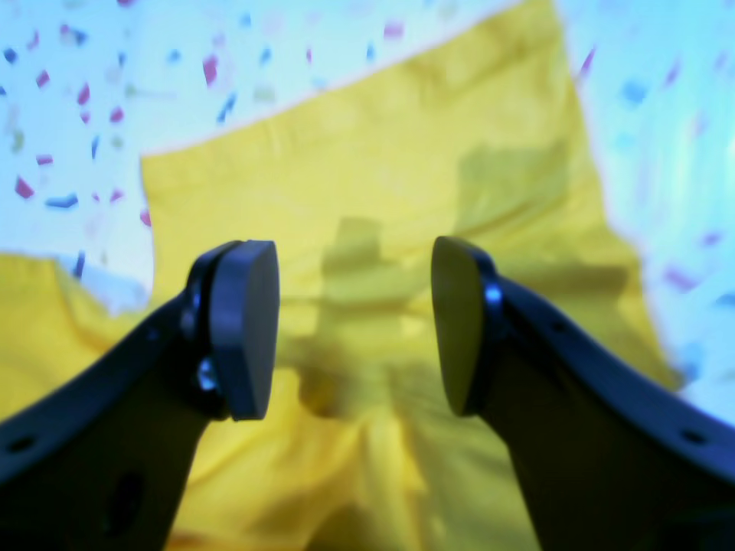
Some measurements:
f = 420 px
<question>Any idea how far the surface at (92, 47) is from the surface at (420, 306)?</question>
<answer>8.7 inches.</answer>
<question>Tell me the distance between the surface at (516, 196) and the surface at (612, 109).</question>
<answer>2.4 inches.</answer>
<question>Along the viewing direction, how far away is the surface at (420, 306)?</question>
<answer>7.6 inches.</answer>
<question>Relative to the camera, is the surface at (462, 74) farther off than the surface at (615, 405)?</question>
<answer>Yes.</answer>
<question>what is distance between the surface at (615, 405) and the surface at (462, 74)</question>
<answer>7.0 inches.</answer>
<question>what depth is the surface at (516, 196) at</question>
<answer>7.7 inches.</answer>
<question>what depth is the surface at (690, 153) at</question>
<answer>7.7 inches.</answer>
